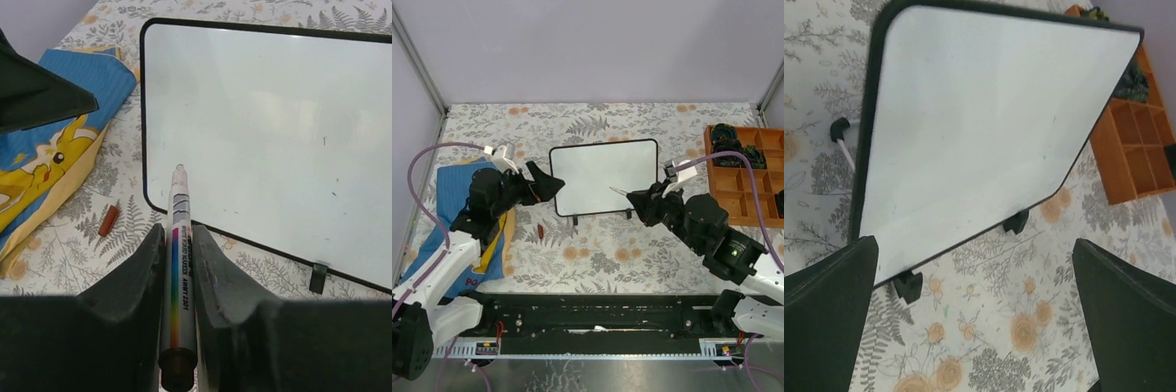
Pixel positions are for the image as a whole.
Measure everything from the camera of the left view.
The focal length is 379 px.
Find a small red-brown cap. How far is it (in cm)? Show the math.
Pixel: (108, 220)
Endpoints: (101, 236), (116, 206)
Size in pixels = √((116 − 101)² + (236 − 206)²) = 34 px
True size ≈ 4.4 cm
Distance = focal length × true size / size in pixels = 379 × 4.4 / 34 = 49.0 cm
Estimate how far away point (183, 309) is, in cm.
10.1
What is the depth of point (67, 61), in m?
0.665
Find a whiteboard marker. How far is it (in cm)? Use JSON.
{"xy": [179, 203], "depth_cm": 16.7}
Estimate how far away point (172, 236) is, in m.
0.139
